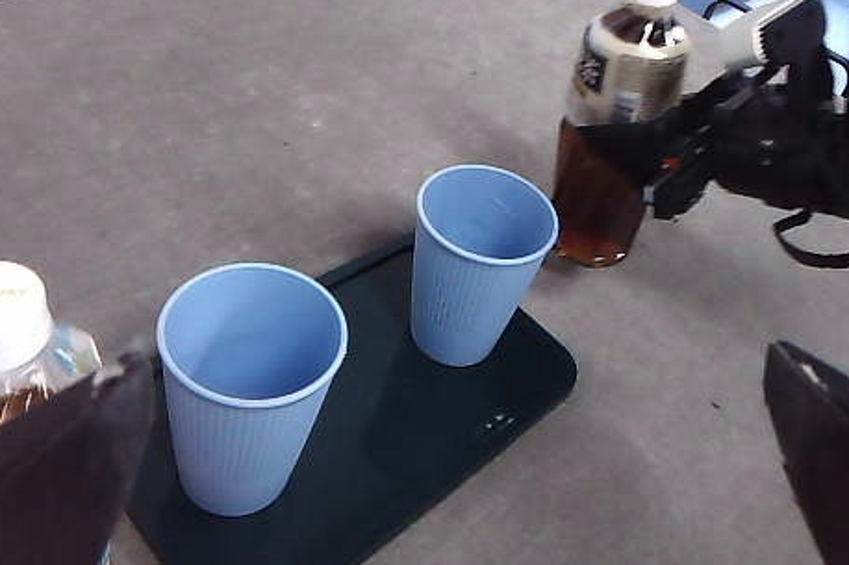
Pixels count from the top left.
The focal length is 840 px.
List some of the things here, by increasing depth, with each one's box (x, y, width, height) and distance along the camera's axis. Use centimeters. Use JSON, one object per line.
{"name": "blue plastic cup", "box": [158, 263, 189, 254], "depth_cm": 43.0}
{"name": "blue plastic cup", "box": [412, 165, 146, 202], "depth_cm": 53.4}

